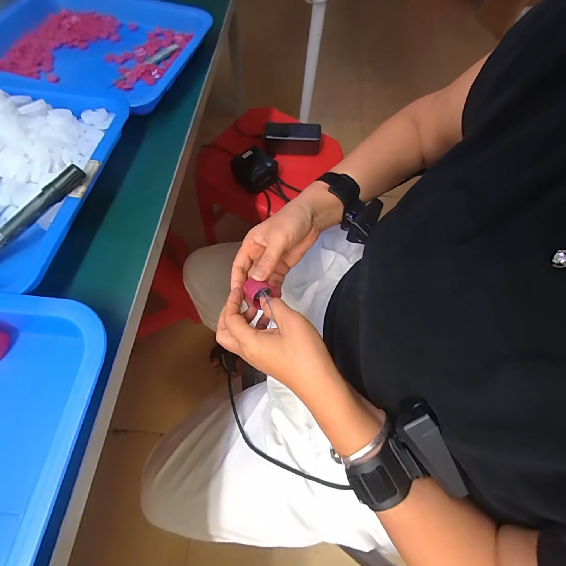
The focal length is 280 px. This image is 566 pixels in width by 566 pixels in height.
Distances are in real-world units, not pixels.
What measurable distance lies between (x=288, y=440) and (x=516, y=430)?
1.028 feet

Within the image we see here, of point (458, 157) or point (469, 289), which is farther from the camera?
point (458, 157)

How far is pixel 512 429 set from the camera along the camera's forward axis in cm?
16.6

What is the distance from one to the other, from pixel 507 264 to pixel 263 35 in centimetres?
143.1

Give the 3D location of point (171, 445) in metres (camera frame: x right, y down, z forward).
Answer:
(-0.182, 0.265, 0.463)

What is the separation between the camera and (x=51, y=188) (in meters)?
0.25

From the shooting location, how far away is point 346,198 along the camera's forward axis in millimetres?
361

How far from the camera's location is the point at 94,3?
0.42m

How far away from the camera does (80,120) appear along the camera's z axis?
318 mm

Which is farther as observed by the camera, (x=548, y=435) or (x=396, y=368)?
(x=396, y=368)

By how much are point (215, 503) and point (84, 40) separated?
68.5 centimetres

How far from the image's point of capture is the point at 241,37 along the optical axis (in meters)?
1.10

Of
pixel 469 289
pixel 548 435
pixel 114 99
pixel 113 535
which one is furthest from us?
pixel 113 535

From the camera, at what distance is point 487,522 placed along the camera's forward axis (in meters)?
0.23

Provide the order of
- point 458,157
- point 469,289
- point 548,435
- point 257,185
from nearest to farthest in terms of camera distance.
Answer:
1. point 548,435
2. point 469,289
3. point 458,157
4. point 257,185

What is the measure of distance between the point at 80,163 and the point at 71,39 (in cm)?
25.5

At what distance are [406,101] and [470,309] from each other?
2739 mm

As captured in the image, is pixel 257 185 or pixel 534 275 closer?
pixel 534 275

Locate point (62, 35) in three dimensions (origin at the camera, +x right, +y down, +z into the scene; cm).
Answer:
(-31.0, -34.9, 38.6)

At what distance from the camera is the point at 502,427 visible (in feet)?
0.56

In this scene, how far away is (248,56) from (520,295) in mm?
1507

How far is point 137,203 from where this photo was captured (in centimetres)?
31.9

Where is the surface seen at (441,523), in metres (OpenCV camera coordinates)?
(0.135, 0.204, 0.239)
